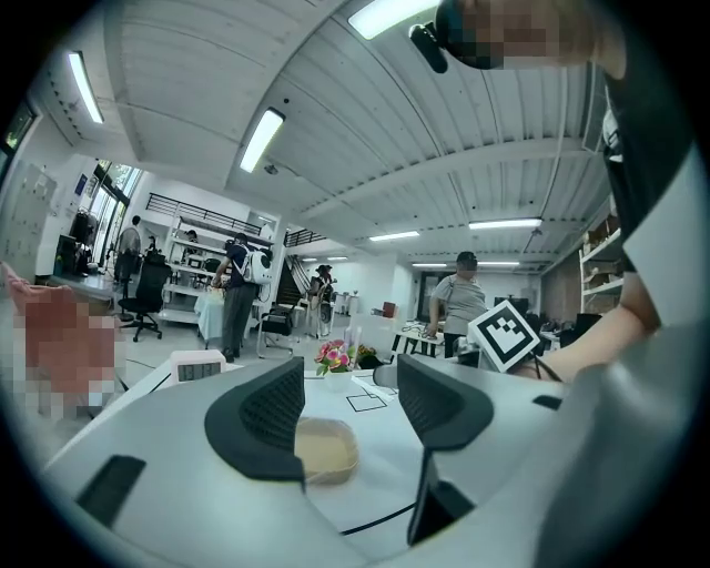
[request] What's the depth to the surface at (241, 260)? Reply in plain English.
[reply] Roughly 1.62 m from the viewpoint.
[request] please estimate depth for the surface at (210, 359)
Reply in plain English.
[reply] 0.31 m, roughly.
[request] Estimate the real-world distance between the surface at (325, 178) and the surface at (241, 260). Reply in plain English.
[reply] Around 1.77 m.
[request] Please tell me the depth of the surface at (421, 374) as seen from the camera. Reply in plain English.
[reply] Close to 0.07 m.
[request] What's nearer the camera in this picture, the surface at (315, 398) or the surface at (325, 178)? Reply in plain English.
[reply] The surface at (315, 398), it seems.
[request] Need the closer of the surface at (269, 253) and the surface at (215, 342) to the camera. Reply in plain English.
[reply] The surface at (215, 342), it seems.
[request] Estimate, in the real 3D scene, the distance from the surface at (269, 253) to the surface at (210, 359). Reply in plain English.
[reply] The distance is about 3.01 m.
